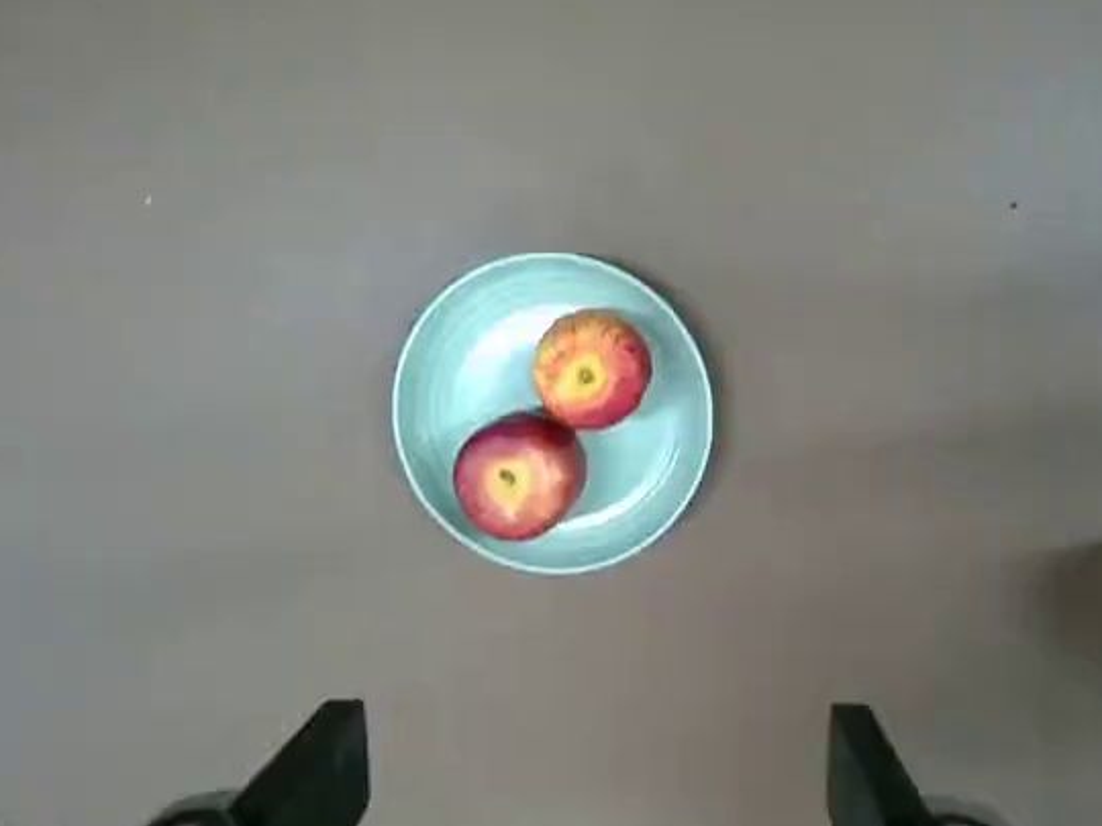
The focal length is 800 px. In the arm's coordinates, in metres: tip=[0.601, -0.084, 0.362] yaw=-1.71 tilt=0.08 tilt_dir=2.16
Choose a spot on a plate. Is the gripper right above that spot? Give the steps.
Plate: pixel (654, 470)
Going straight down, the gripper lands at: (673, 441)
Error right in the image ≈ -0.012 m
Error up in the image ≈ -0.019 m
Image right, in the arm's axes = (cos(yaw), sin(yaw)) = (cos(-1.71), sin(-1.71)) = (-0.139, -0.990)
Image up, in the arm's axes = (-sin(yaw), cos(yaw)) = (0.990, -0.139)
Move = error right · image right + error up · image up = -0.012 · (-0.139, -0.990) + (-0.019) · (0.990, -0.139) = (-0.017, 0.015) m
Goal = tip + move = (0.601, -0.084) + (-0.017, 0.015) = (0.584, -0.069) m
Distance to move = √((-0.017)² + 0.015²) = 0.023 m
Lined up (within 0.02 m)? 0.023 ≥ 0.02, so no
